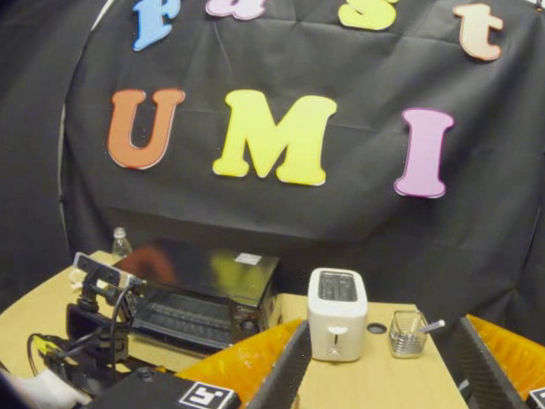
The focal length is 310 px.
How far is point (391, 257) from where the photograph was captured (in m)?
0.823

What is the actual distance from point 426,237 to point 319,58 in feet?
2.319

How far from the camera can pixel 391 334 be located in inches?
22.15

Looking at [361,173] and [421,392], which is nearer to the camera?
[421,392]

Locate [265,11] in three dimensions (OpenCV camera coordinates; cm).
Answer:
(-9.1, -73.4, 83.5)

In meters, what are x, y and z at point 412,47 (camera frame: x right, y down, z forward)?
(0.392, -0.570, 0.750)

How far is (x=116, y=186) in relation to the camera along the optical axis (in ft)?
3.191

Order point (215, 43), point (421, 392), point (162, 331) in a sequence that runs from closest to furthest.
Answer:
1. point (421, 392)
2. point (162, 331)
3. point (215, 43)

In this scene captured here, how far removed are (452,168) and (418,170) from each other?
0.358ft

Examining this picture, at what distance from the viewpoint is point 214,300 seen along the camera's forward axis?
490 millimetres

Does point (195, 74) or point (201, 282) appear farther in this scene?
point (195, 74)

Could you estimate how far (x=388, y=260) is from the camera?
826 mm

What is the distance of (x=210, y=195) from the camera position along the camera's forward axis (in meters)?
0.927

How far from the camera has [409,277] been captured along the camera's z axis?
81.7 centimetres

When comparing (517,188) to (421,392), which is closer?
(421,392)

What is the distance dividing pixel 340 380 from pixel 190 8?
1351 millimetres

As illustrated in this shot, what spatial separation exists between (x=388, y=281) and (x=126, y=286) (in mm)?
721

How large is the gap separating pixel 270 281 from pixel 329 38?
2.643ft

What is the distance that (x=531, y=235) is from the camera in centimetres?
71.1

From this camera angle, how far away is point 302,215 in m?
0.867

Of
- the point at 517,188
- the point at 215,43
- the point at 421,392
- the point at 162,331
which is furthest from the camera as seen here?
the point at 215,43

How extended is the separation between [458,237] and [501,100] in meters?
0.543

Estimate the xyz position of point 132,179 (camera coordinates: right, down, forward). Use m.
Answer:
(-0.502, -0.095, 0.968)
